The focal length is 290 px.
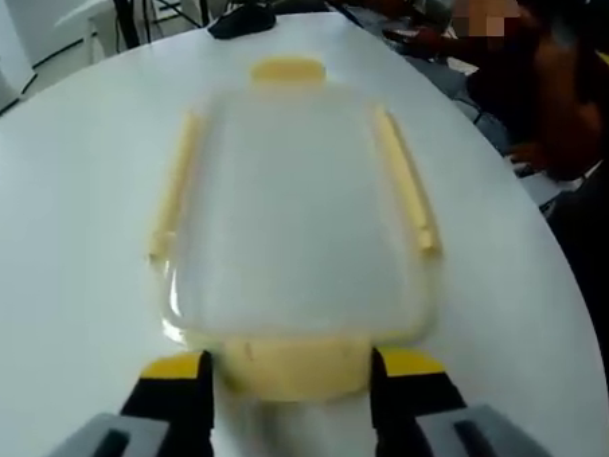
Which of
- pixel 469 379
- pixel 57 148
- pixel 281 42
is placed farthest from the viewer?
pixel 281 42

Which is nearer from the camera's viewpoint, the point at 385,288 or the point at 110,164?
the point at 385,288

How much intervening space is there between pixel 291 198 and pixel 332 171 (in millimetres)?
34

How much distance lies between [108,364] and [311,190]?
157mm

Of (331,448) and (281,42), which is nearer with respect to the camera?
(331,448)

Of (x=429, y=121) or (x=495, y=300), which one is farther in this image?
(x=429, y=121)

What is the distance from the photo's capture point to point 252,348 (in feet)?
0.355

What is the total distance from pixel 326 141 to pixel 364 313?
12.0 cm

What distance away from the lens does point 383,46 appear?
296mm

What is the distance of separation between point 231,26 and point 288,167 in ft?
0.862

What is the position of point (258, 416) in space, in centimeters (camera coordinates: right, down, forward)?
(-1.9, 8.5, 10.7)

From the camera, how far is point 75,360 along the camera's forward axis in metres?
0.108

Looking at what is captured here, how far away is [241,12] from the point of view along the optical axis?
0.291 metres

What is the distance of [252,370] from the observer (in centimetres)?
10.4

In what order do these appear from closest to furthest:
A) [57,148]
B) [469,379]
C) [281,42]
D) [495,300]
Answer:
1. [469,379]
2. [495,300]
3. [57,148]
4. [281,42]

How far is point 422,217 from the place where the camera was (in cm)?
15.3

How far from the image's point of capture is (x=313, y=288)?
140 mm

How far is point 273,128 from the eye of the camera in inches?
7.86

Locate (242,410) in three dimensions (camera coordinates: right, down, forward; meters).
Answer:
(-0.027, 0.084, 0.108)

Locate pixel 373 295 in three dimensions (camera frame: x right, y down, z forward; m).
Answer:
(0.035, 0.034, 0.139)

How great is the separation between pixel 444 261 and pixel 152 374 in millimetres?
155

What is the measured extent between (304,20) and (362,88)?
21.1 centimetres

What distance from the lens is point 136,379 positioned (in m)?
0.110
